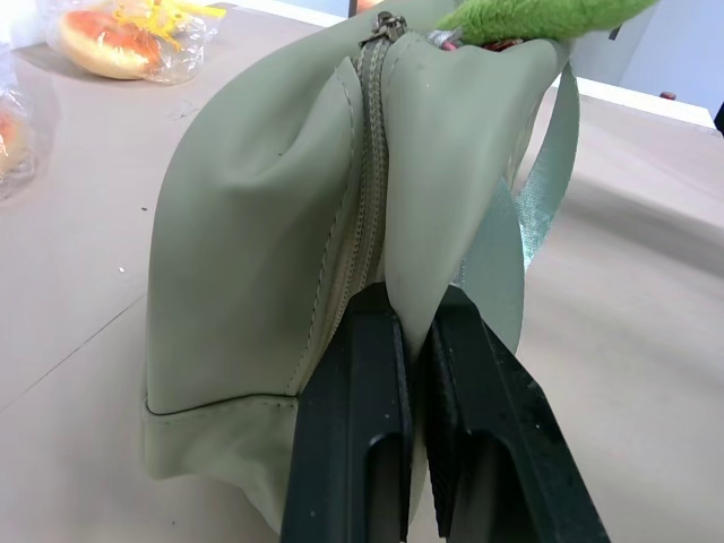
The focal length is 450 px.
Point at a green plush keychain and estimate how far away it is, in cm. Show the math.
Location: (487, 22)
Edge pixels: (440, 22), (623, 22)
Size in the image = 623 − 440 = 183 px
Actual size ≈ 4.1 cm
Distance = focal length × actual size ÷ size in the image = 450 × 4.1 ÷ 183 = 10.1 cm
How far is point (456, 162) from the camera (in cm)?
7.5
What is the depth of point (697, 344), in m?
0.27
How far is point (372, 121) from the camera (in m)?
0.09
